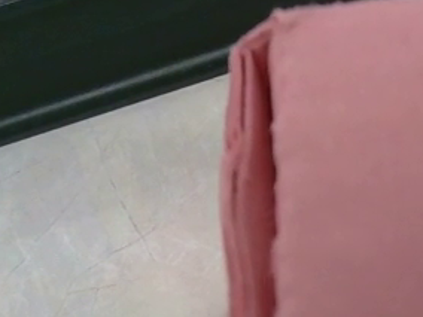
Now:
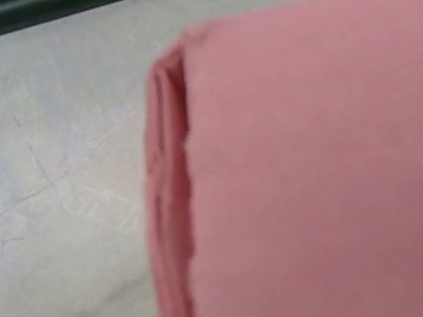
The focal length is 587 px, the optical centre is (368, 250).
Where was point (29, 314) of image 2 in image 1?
out of view
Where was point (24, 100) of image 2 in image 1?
[120, 166]
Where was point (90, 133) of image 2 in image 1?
[178, 191]
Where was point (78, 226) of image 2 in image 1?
[166, 273]
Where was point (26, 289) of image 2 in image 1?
out of view
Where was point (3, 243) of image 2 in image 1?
[97, 290]
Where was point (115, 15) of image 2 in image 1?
[201, 92]
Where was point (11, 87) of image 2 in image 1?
[109, 155]
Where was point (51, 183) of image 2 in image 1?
[142, 236]
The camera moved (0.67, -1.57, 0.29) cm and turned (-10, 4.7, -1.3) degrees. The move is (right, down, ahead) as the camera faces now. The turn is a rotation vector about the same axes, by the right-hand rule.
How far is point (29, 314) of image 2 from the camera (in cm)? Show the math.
Same point in image 1: out of view, so can't triangulate
Depth by eye: about 13.7 cm
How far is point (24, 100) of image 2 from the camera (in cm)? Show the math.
Same point in image 1: (120, 166)
Lens distortion: too large to triangulate
Depth by eye: about 16.1 cm
